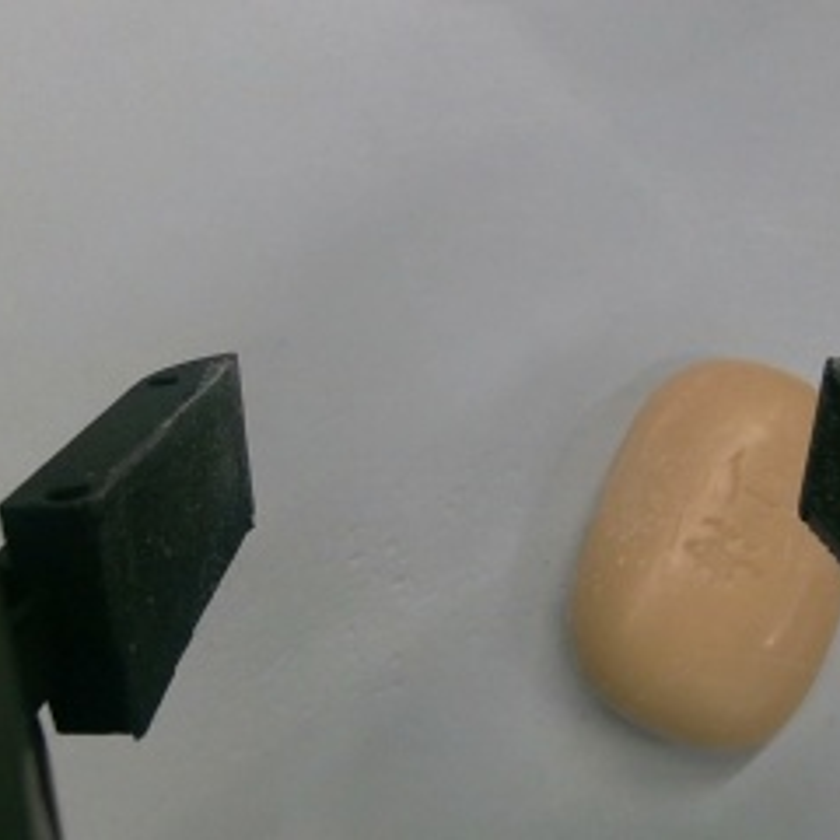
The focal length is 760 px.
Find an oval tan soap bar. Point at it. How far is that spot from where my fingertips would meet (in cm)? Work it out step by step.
Where the fingertips would meet: pixel (513, 387), depth ≈ 10.8 cm
Oval tan soap bar: pixel (708, 586), depth ≈ 15.9 cm
Ahead = object depth − fingertip depth = 15.9 − 10.8 = 5.1 cm
Right of the fingertips ≈ 4.3 cm
Down from the fingertips ≈ 3.9 cm
Distance = √(ahead² + right² + down²) = √(5.1² + 4.3² + 3.9²) = 7.7 cm
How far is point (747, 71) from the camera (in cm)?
25.1
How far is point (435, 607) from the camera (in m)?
0.183
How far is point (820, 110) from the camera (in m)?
0.245
